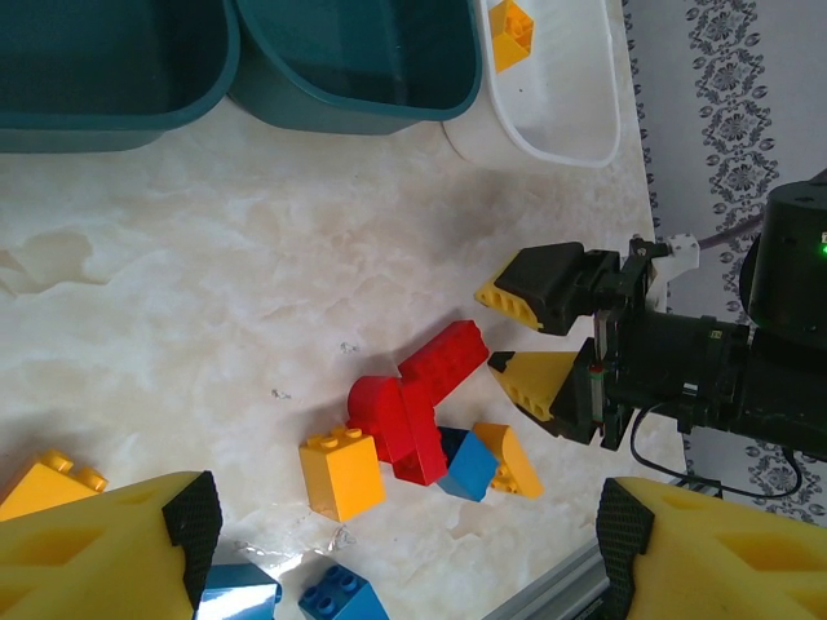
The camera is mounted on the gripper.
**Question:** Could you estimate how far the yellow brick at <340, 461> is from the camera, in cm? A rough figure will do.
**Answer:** 27

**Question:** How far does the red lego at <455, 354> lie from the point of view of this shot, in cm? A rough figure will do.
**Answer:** 35

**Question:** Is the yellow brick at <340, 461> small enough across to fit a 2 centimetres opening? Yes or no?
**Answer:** no

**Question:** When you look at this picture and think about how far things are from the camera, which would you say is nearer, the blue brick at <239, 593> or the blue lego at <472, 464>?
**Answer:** blue brick

